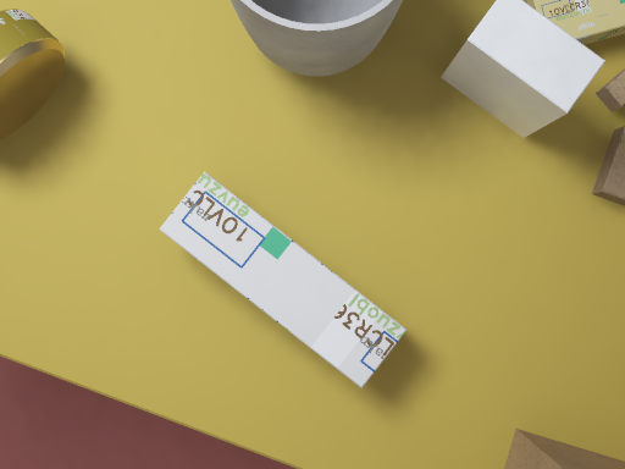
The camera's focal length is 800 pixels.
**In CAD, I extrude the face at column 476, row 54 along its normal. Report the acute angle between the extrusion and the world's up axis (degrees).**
89 degrees

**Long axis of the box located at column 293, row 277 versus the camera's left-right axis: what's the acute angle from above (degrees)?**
38 degrees

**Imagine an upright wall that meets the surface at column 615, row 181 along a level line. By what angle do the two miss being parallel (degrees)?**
90 degrees

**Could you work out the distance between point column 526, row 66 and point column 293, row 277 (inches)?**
7.0 inches

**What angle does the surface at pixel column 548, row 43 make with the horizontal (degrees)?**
0 degrees

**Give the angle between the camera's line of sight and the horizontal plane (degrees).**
88 degrees

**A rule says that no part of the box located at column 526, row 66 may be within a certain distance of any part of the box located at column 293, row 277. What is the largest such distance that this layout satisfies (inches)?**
5.7 inches

